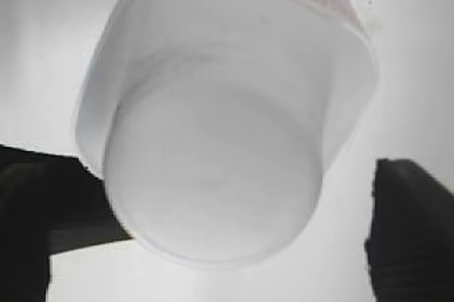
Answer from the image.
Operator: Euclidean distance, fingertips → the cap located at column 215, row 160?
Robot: 11 millimeters.
